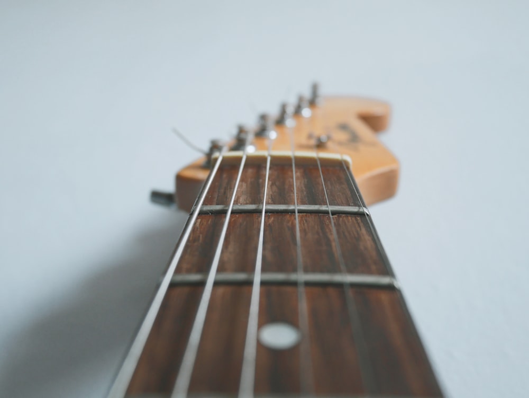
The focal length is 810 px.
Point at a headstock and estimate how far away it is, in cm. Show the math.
Location: (315, 135)
Edges: (176, 174), (386, 126)
Span in the image = √((386 - 176)² + (174 - 126)²) = 215 px
True span ≈ 7.0 cm
Depth = focal length · true span / span in the image = 810 · 7.0 / 215 = 26.4 cm
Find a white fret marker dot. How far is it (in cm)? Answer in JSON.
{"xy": [279, 336], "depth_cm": 13.1}
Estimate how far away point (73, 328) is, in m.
0.214
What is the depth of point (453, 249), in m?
0.258
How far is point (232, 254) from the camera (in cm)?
15.6
